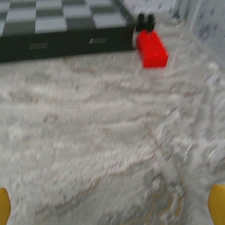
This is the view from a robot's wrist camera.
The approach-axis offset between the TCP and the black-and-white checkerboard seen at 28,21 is 0.24 m.
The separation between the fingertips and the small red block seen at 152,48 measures 0.23 m.
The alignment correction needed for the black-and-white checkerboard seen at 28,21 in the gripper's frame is 0.11 m left and 0.08 m up.
